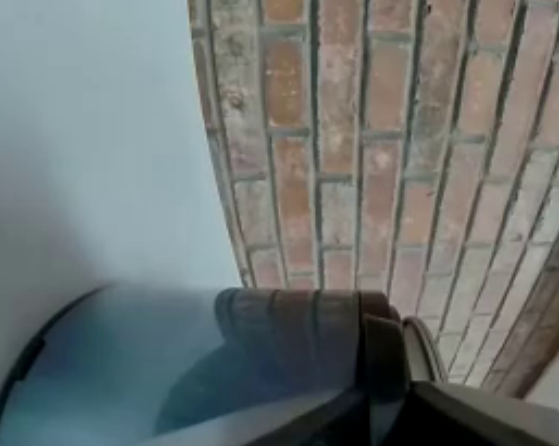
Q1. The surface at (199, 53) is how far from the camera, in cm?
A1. 37.8 cm

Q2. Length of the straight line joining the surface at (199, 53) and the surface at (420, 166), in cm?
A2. 31.0 cm

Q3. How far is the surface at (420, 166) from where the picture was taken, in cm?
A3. 40.1 cm

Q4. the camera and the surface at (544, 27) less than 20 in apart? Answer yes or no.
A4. yes

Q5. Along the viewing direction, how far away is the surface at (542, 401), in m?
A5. 0.578 m

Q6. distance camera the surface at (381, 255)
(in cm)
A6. 49.8 cm

